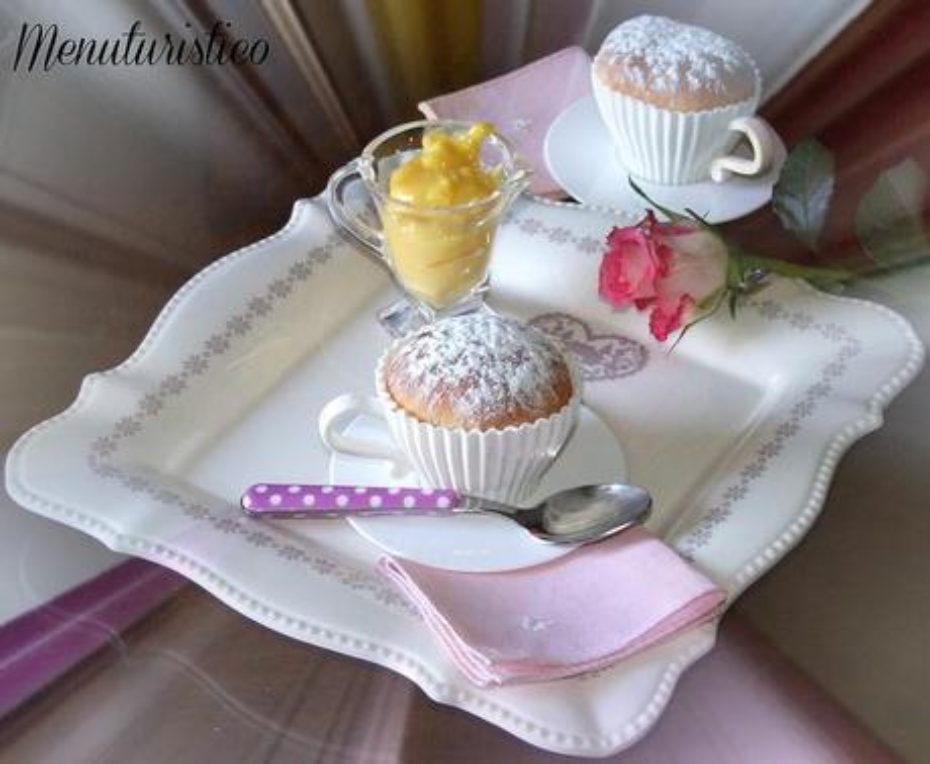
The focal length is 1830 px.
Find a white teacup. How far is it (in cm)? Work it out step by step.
Position in the image: (453, 447)
Endpoints: (320, 425), (554, 459)
Size in pixels = sqrt((554 - 320)**2 + (459 - 425)**2) = 236 px
Real size ~ 8.6 cm
Depth = focal length * real size / size in pixels = 1830 * 8.6 / 236 = 66.7 cm
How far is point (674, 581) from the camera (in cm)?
62.3
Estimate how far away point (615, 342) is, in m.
0.76
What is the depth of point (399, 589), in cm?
63.7
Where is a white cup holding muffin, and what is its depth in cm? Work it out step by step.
Position in the image: (466, 407)
Endpoints: (320, 419), (579, 397)
Size in pixels = sqrt((579 - 320)**2 + (419 - 397)**2) = 260 px
Real size ~ 9.4 cm
Depth = focal length * real size / size in pixels = 1830 * 9.4 / 260 = 66.2 cm
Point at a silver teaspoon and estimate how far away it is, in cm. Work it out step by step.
Position in the image: (411, 500)
Endpoints: (245, 500), (645, 512)
Size in pixels = sqrt((645 - 245)**2 + (512 - 500)**2) = 400 px
Real size ~ 14.5 cm
Depth = focal length * real size / size in pixels = 1830 * 14.5 / 400 = 66.3 cm
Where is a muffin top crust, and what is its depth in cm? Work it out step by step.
Position in the image: (478, 372)
Endpoints: (385, 370), (571, 376)
Size in pixels = sqrt((571 - 385)**2 + (376 - 370)**2) = 186 px
Real size ~ 6.7 cm
Depth = focal length * real size / size in pixels = 1830 * 6.7 / 186 = 65.9 cm
